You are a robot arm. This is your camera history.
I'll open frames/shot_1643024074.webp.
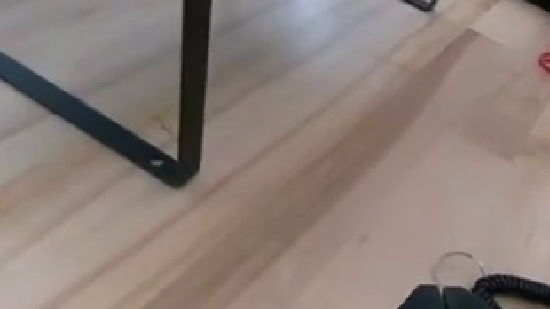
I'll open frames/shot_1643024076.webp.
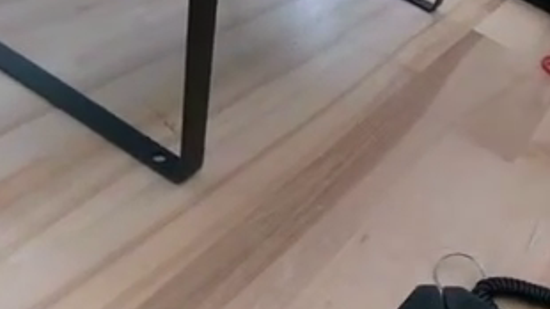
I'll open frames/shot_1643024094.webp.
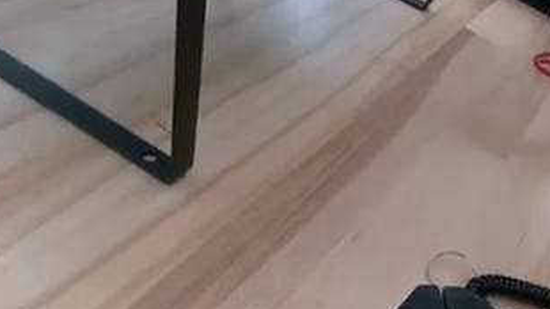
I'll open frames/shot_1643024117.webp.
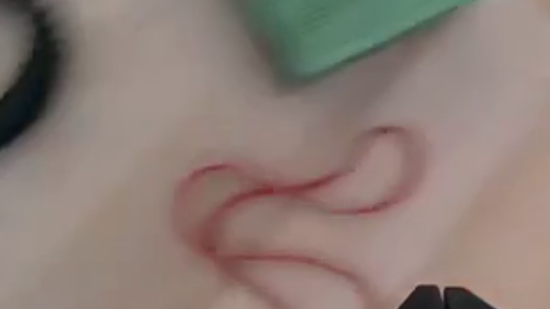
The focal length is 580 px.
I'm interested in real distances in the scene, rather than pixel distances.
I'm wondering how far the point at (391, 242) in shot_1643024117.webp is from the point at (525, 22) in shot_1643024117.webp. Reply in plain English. That's roughly 0.09 m.
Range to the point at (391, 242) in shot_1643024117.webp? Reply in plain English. Somewhere near 0.18 m.
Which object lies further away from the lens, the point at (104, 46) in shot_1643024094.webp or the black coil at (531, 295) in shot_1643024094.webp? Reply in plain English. It's the point at (104, 46) in shot_1643024094.webp.
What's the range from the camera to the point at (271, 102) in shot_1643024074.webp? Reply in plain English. It's roughly 0.36 m from the lens.
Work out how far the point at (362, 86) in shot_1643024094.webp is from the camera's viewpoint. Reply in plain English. It's 0.39 m away.
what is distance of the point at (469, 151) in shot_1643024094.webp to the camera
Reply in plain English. 0.36 m, roughly.
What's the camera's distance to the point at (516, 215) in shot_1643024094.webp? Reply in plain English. The point at (516, 215) in shot_1643024094.webp sits about 0.32 m away.
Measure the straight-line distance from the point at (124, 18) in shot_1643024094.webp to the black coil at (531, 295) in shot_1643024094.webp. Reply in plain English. Approximately 0.30 m.
